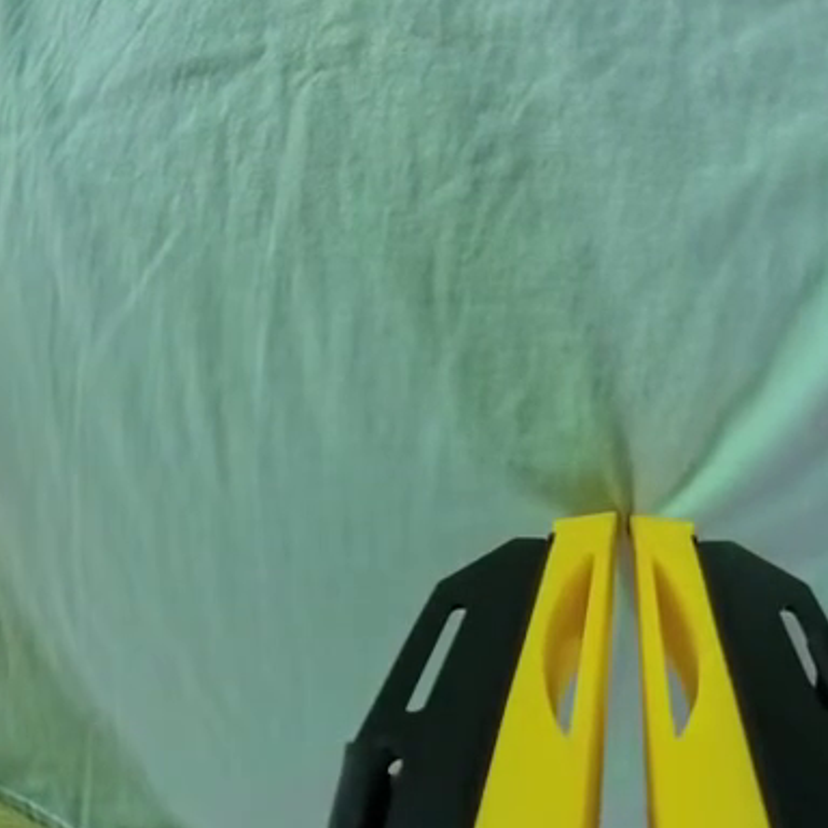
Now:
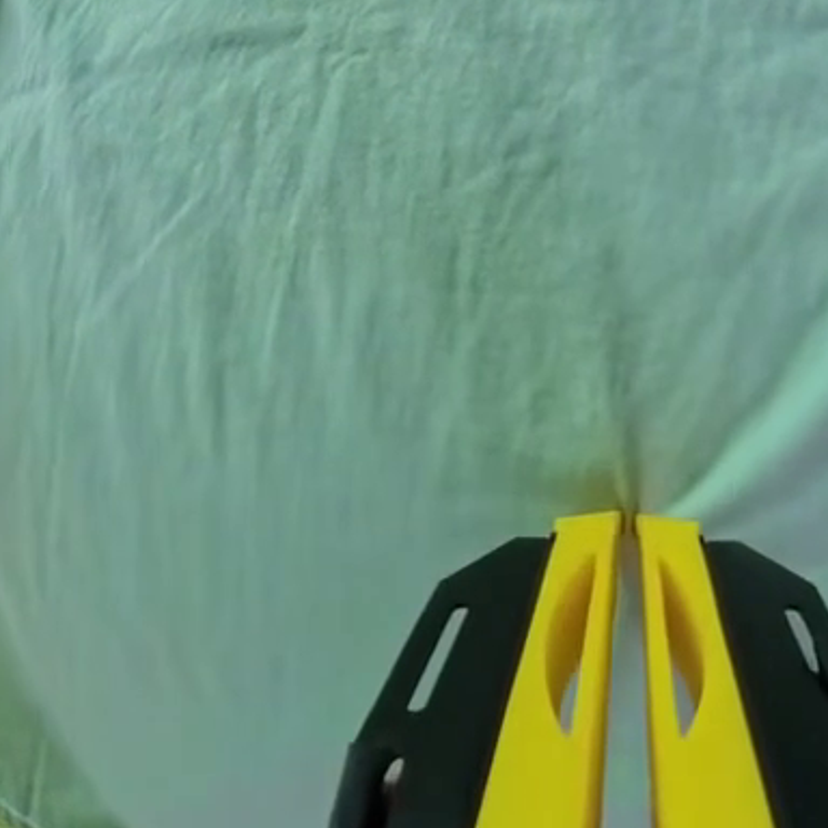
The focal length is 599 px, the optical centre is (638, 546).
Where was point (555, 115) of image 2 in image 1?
[520, 114]
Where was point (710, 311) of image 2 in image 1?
[693, 304]
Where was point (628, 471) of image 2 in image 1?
[619, 472]
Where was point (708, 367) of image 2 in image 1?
[694, 362]
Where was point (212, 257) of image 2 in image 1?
[198, 289]
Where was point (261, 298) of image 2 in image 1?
[249, 326]
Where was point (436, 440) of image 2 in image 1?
[429, 454]
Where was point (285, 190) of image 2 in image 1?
[261, 217]
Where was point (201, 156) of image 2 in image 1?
[178, 189]
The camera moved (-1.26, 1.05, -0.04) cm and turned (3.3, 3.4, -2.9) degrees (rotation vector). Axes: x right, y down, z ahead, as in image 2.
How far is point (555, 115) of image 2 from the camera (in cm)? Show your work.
Same point in image 1: (520, 114)
Lens distortion: too large to triangulate
Depth: about 16.0 cm
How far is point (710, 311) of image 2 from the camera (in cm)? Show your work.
Same point in image 1: (693, 304)
Lens distortion: too large to triangulate
Depth: about 17.6 cm
